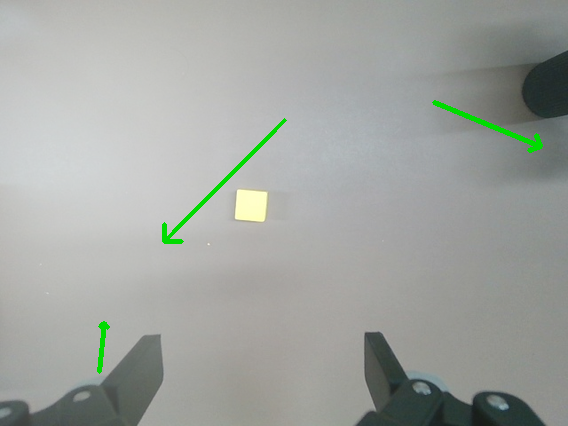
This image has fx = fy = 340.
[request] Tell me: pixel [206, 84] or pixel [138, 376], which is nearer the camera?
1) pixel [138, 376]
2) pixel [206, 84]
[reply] 1) pixel [138, 376]
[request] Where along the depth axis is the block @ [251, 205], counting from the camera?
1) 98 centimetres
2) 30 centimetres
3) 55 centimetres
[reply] 3) 55 centimetres
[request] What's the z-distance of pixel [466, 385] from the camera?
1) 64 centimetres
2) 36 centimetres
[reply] 1) 64 centimetres
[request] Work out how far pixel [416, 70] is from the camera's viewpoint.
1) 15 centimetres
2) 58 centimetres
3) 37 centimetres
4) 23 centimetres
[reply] 2) 58 centimetres
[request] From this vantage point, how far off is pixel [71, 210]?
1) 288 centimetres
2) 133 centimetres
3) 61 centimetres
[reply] 3) 61 centimetres
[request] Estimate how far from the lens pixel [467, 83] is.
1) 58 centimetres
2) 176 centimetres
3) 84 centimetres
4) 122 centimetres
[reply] 1) 58 centimetres
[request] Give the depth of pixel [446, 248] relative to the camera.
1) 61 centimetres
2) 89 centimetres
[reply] 1) 61 centimetres
